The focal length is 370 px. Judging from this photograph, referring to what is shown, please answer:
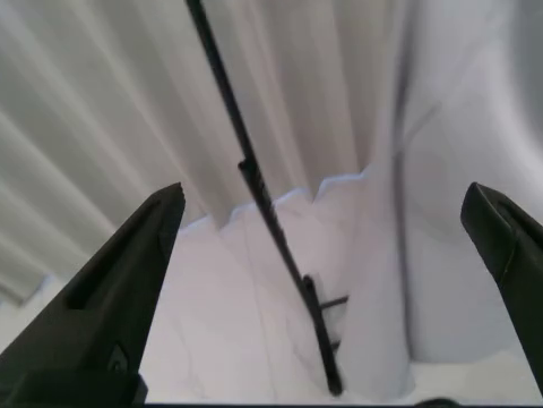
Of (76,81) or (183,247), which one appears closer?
(76,81)

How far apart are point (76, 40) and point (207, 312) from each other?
0.96m

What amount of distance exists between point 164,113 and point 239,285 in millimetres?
666

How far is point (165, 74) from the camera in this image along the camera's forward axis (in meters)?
1.21

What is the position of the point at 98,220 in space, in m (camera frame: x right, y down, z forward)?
(-0.664, 0.064, 1.458)

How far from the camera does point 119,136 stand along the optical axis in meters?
1.29

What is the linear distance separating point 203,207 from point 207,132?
0.32m

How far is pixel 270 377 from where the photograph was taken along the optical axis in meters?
1.14

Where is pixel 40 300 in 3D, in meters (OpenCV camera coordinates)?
(-0.953, 0.401, 1.563)

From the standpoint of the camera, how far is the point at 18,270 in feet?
5.00

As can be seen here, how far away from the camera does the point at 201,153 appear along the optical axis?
4.656 ft

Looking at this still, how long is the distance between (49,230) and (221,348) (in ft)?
2.64

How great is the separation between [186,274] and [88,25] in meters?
0.91

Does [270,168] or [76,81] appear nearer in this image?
[76,81]

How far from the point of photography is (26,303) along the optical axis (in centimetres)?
158.5

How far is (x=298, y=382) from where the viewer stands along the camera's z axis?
1.11 metres

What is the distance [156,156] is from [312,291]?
0.75 metres

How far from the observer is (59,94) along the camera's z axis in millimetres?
1159

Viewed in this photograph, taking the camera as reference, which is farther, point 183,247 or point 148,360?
point 183,247

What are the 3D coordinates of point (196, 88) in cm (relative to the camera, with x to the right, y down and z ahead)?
(-25.1, -38.8, 125.5)

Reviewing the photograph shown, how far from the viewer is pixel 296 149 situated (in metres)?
1.36
